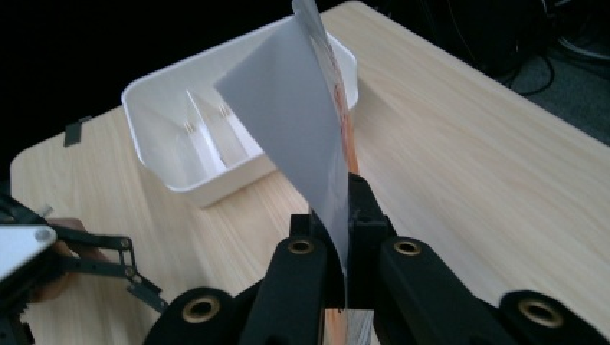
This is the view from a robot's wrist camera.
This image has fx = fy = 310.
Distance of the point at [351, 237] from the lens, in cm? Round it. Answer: It's roughly 8 cm from the lens.
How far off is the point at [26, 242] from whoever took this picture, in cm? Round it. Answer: It's 18 cm away.
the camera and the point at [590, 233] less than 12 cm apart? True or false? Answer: False
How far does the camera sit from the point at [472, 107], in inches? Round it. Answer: Roughly 15 in from the viewpoint.
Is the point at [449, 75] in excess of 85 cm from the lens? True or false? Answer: False
